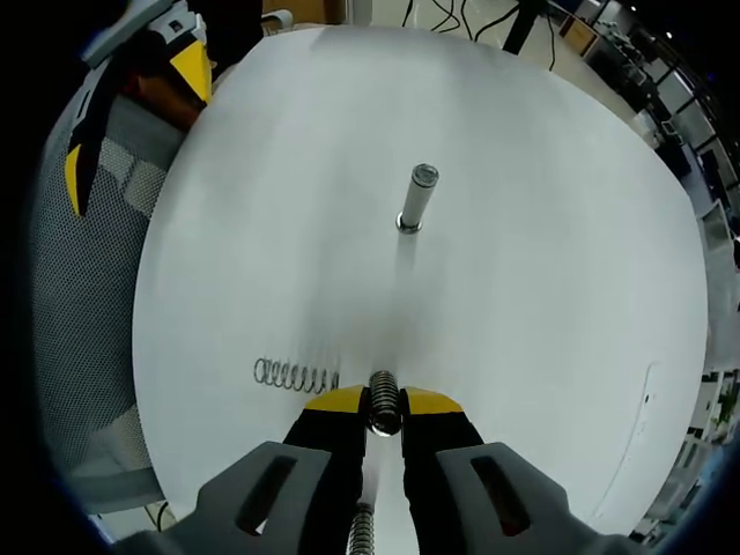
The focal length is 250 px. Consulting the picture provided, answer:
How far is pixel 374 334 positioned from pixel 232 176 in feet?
0.543

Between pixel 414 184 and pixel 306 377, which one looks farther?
pixel 306 377

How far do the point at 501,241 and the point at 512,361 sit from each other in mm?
85

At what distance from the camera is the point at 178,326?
0.458 feet

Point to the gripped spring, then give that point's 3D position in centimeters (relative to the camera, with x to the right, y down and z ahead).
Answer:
(382, 409), at (0.1, 5.4, 9.3)

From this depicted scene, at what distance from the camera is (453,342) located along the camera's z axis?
146 mm

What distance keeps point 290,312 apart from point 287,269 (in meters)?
0.027

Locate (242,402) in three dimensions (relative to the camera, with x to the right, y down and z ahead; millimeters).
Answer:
(-95, 83, 134)

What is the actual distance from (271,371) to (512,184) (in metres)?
0.224

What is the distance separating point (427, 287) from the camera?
150 mm

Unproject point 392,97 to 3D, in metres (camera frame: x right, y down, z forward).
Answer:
(0.011, -0.167, 0.175)

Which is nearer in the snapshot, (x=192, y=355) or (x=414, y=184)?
(x=414, y=184)

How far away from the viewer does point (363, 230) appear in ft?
0.507

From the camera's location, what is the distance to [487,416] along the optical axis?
0.454 ft

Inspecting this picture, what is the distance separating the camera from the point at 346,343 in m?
0.144

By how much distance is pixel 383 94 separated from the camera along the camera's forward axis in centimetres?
17.6

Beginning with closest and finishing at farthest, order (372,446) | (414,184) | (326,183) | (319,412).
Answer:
1. (319,412)
2. (414,184)
3. (372,446)
4. (326,183)

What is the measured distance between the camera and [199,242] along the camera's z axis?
15.0 centimetres
